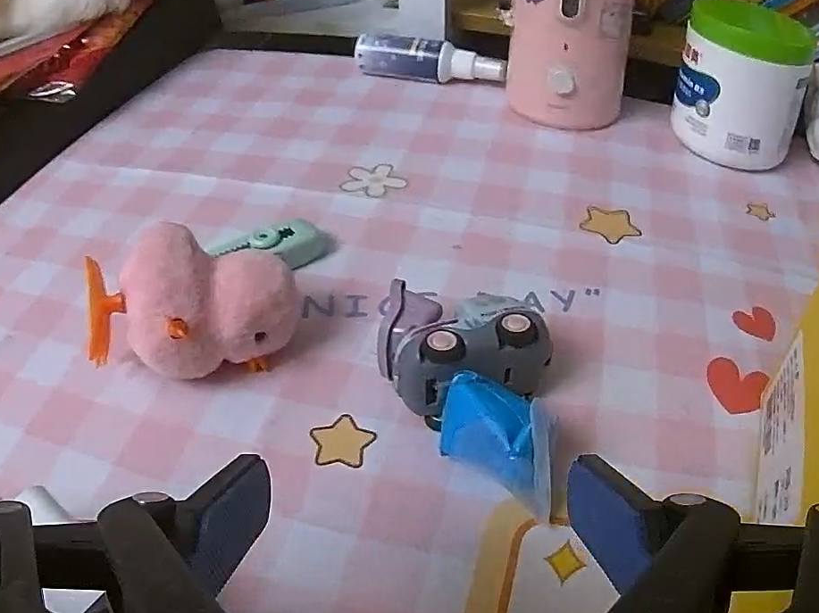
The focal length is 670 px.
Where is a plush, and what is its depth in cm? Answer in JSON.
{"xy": [192, 309], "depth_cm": 24.9}
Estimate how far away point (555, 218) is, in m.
0.364
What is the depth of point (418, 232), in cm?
35.4
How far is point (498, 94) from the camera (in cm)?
48.0
